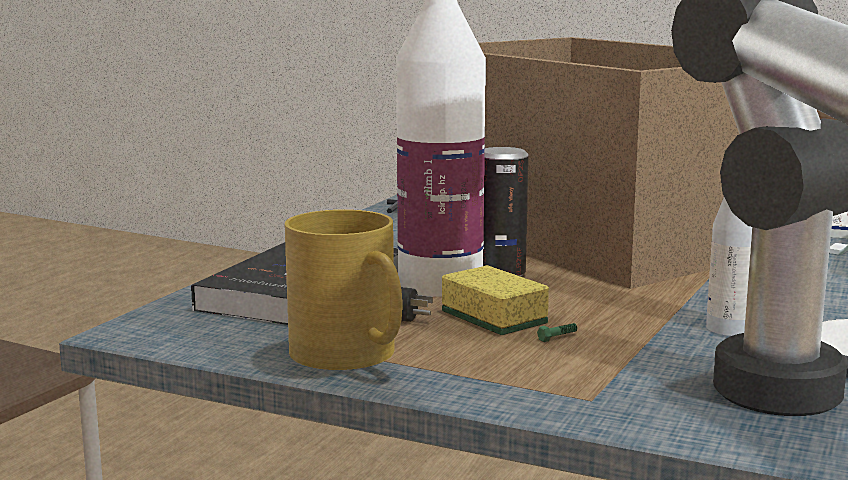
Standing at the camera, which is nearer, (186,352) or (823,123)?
(823,123)

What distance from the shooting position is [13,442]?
267.7 cm

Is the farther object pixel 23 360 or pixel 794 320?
pixel 23 360

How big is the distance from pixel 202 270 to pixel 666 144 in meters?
3.217

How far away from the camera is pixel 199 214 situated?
14.714 feet

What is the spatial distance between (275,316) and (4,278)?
3324mm

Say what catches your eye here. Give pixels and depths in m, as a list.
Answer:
- mug (341, 289): 0.885 m
- bolt (555, 331): 0.970 m

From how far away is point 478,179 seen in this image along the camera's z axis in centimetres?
108.6

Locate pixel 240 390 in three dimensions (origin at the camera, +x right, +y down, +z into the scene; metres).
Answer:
(-0.150, 0.123, 0.897)

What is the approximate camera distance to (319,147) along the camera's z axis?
13.510ft

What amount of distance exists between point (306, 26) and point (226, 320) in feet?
10.267

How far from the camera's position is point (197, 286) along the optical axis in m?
1.048

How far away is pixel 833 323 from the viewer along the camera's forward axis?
953 millimetres

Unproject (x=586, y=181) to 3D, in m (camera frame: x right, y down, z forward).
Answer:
(0.170, -0.061, 1.149)

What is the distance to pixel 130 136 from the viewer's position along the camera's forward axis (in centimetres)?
457.6

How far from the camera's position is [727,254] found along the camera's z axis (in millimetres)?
967

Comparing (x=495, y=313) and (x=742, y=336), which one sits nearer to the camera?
(x=742, y=336)

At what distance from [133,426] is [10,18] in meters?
2.681
